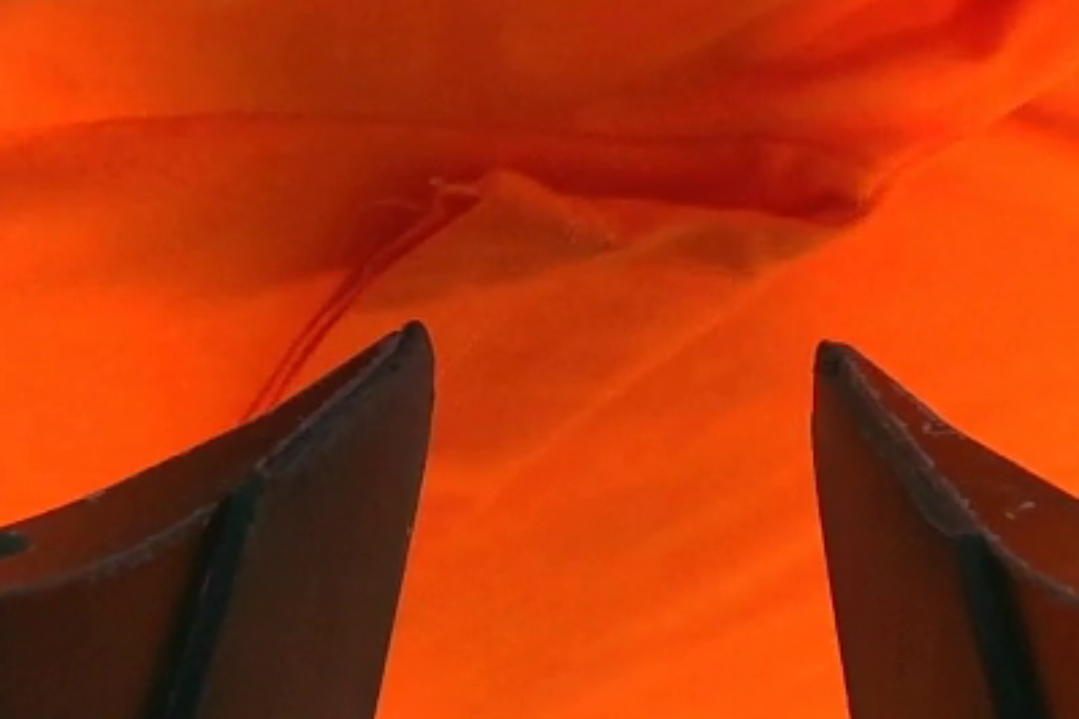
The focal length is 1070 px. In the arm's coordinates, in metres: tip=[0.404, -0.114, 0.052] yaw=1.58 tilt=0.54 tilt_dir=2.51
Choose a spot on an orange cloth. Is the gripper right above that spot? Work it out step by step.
Orange cloth: at (1066, 66)
Spot straight below the gripper: (578, 285)
Gap right in the image ≈ 0.081 m
Gap up in the image ≈ 0.031 m
Image right, in the arm's axes = (cos(yaw), sin(yaw)) = (cos(1.58), sin(1.58)) = (-0.009, 1.000)
Image up, in the arm's axes = (-sin(yaw), cos(yaw)) = (-1.000, -0.009)
Move = gap right × image right + gap up × image up = 0.081 × (-0.009, 1.000) + 0.031 × (-1.000, -0.009) = (-0.032, 0.081) m
Goal = tip + move = (0.404, -0.114) + (-0.032, 0.081) = (0.372, -0.033) m
Length of the move = √((-0.032)² + 0.081²) = 0.087 m
Lined up (within 0.02 m)? 0.087 ≥ 0.02, so no
